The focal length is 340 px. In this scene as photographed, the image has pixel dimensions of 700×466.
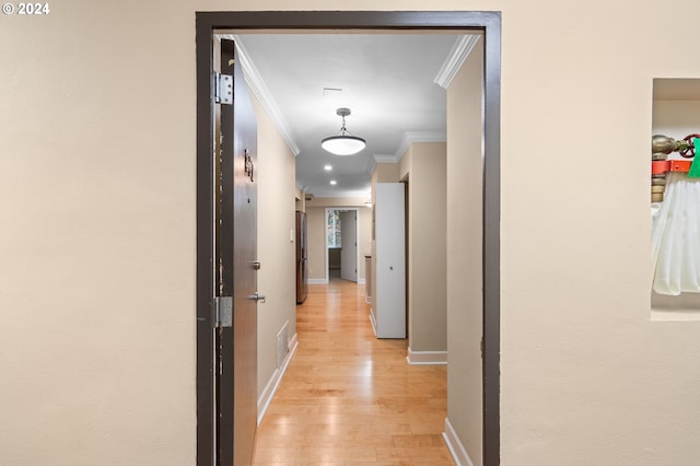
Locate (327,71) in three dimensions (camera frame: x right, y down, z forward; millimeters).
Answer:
(-154, -1106, 2338)

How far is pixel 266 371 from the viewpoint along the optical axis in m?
2.78

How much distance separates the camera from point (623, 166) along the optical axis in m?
1.15

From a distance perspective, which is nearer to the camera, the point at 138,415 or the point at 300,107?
the point at 138,415

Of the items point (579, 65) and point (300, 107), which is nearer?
point (579, 65)

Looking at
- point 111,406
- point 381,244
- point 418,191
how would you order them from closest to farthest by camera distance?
point 111,406 < point 418,191 < point 381,244

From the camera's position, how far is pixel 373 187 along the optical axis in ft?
17.9

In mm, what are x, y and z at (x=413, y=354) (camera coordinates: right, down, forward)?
(710, 1353, 3783)

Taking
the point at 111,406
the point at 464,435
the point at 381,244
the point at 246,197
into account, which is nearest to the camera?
the point at 111,406

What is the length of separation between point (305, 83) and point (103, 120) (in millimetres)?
1660

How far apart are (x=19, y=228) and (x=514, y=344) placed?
170cm

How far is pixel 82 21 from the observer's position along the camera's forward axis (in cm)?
113

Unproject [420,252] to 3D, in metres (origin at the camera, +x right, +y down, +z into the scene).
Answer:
(0.80, 0.22, 3.85)

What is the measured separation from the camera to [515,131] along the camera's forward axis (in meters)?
1.14

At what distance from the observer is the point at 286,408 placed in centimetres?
271

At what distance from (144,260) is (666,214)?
1.85 meters

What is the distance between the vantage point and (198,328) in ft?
3.74

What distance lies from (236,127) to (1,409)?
4.04 feet

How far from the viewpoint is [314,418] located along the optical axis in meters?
2.56

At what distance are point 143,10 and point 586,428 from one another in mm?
2038

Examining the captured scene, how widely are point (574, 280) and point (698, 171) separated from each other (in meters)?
0.63

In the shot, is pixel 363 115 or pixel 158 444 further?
pixel 363 115

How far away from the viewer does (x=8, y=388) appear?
113cm
